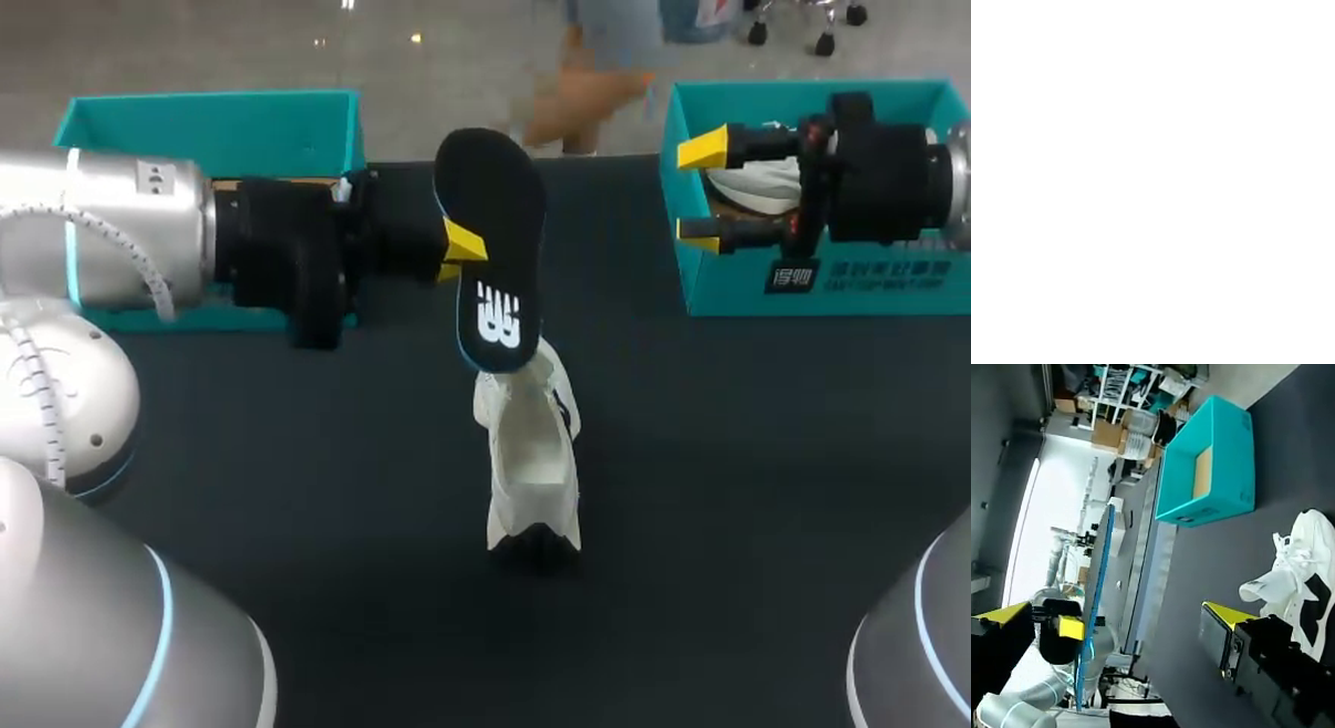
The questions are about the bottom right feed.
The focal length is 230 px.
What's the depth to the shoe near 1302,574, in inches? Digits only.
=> 11.4
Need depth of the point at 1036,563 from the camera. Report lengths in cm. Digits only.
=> 423.7
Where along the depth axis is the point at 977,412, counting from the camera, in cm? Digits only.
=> 247.5
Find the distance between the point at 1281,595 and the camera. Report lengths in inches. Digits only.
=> 10.6
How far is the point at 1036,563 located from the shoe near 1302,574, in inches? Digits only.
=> 184.9
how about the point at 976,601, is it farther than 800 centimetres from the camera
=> no
